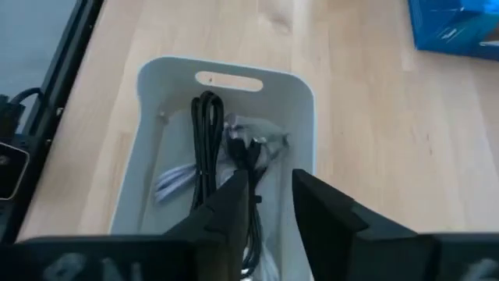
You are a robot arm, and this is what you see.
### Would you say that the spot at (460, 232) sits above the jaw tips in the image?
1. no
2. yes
1

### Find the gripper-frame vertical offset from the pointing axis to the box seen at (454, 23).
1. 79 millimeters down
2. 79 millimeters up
2

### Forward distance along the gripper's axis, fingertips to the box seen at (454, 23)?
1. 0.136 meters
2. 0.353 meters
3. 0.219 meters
3

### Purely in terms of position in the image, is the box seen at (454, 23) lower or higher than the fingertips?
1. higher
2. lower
1

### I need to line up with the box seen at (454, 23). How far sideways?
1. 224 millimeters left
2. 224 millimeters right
2

